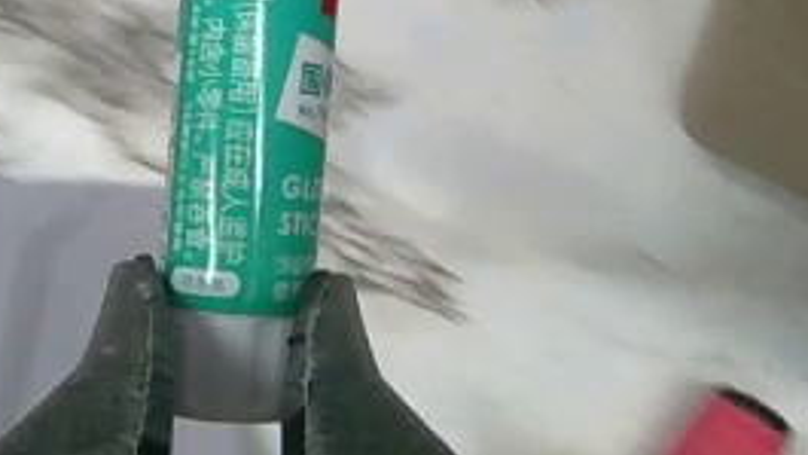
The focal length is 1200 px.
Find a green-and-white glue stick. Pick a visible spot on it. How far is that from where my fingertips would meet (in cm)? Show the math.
Where the fingertips would meet: pixel (258, 303), depth ≈ 14.9 cm
Green-and-white glue stick: pixel (260, 62), depth ≈ 13.3 cm
Ahead = object depth - fingertip depth = 13.3 - 14.9 = -1.6 cm
Right of the fingertips ≈ 0.1 cm
Down from the fingertips ≈ -2.9 cm
Total distance = √(ahead² + right² + down²) = √((-1.6)² + 0.1² + (-2.9)²) = 3.3 cm
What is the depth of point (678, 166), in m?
0.29
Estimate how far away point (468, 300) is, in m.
0.29
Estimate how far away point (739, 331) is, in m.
0.28
